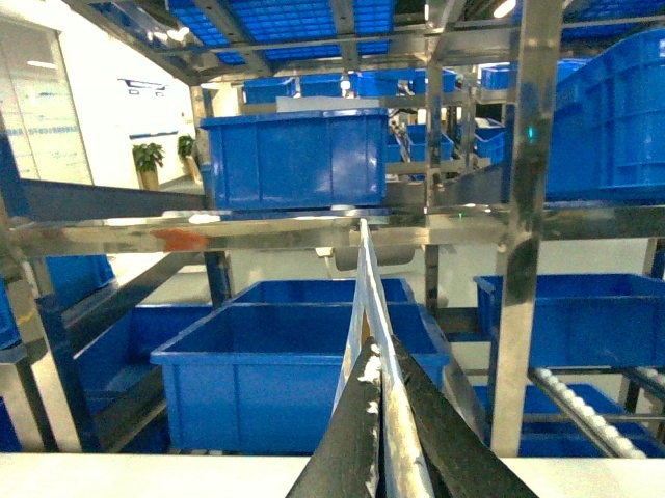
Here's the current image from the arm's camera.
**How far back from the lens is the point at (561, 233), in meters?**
It's roughly 0.462 meters from the lens.

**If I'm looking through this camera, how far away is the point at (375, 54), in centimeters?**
About 101.9 centimeters from the camera.

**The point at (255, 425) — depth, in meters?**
Roughly 0.660 meters from the viewpoint.

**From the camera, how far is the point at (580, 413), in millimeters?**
Maybe 756 millimeters.

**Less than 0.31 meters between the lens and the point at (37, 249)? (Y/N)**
N

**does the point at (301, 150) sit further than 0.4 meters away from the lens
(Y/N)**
Y

